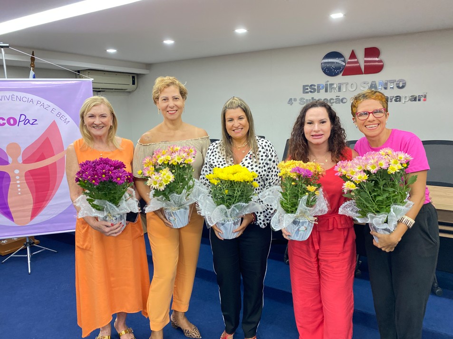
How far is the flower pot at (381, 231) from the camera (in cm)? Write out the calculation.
Opposite edges: (370, 230), (392, 230)
True span: about 9.6 cm
Apparent span = 392 - 370 = 22 px
Focal length: about 340 px
Depth = focal length * true span / apparent span = 340 * 9.6 / 22 = 148.4 cm
